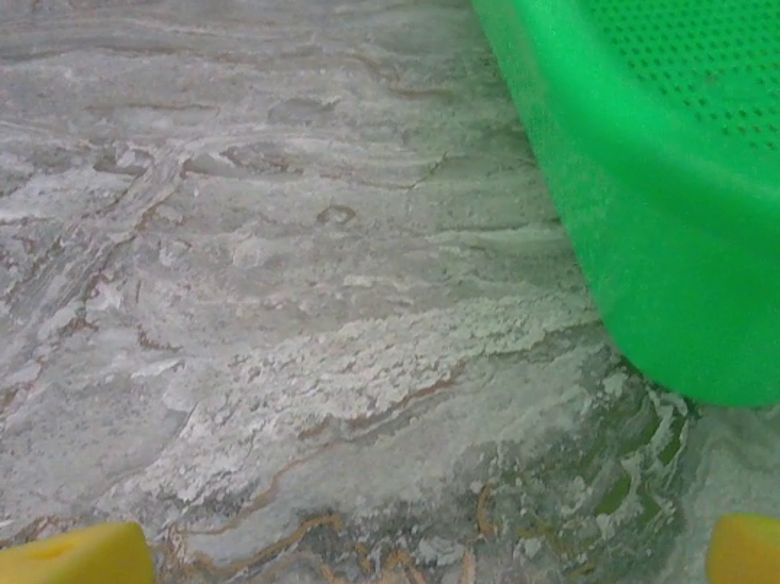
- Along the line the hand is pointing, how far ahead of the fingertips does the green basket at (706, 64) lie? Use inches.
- 9.2 inches
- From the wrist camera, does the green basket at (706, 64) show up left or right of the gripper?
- Right
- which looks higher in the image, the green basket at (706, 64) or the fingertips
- The green basket at (706, 64)
